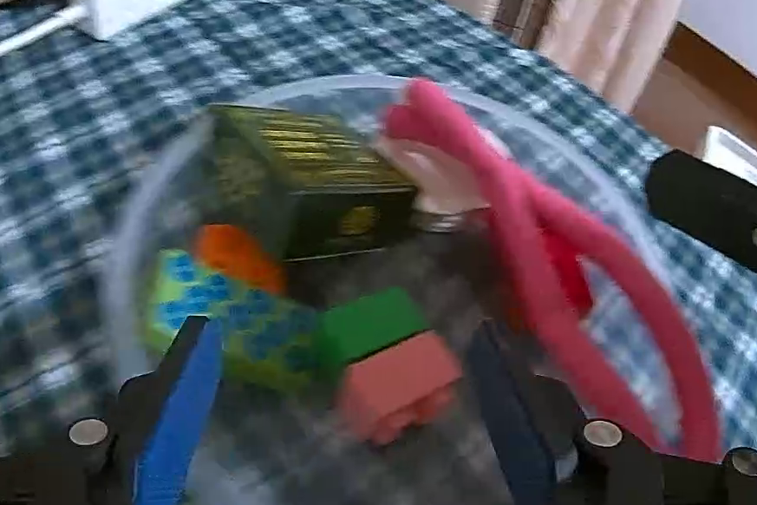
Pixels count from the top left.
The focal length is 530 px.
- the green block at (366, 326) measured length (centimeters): 3.6
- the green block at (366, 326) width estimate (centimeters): 1.9
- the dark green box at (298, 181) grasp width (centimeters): 7.7
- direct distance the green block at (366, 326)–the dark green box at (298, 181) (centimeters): 5.3
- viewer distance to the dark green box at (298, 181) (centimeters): 17.9
